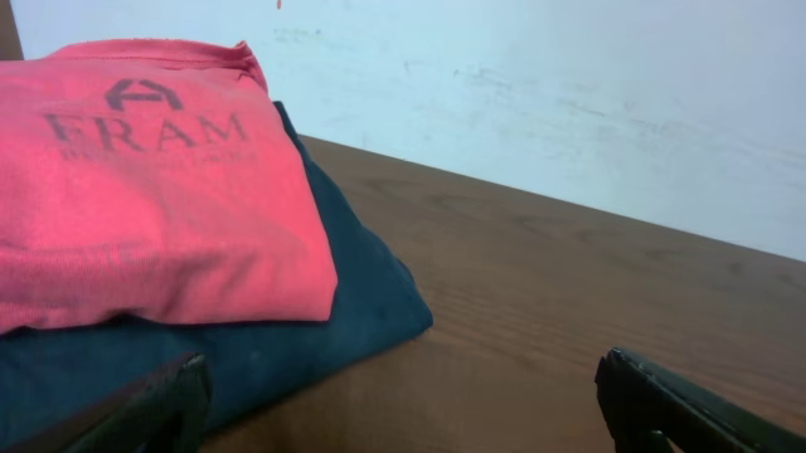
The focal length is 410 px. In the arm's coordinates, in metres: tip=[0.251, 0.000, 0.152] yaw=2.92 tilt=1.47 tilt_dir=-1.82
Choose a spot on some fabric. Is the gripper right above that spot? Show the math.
Fabric: pixel (160, 222)
Going straight down, the gripper lands: below the picture
Gap right in the picture ≈ -0.102 m
Gap up in the picture ≈ 0.092 m
Picture right, in the arm's axes = (cos(yaw), sin(yaw)) = (cos(2.92), sin(2.92)) = (-0.976, 0.220)
Picture up, in the arm's axes = (-sin(yaw), cos(yaw)) = (-0.220, -0.976)
Move = gap right × picture right + gap up × picture up = -0.102 × (-0.976, 0.220) + 0.092 × (-0.220, -0.976) = (0.079, -0.112) m
Target = tip + move = (0.251, 0.000) + (0.079, -0.112) = (0.330, -0.112) m
Length of the move = √(0.079² + (-0.112)²) = 0.137 m
Lined up (within 0.02 m)? 0.137 ≥ 0.02, so no
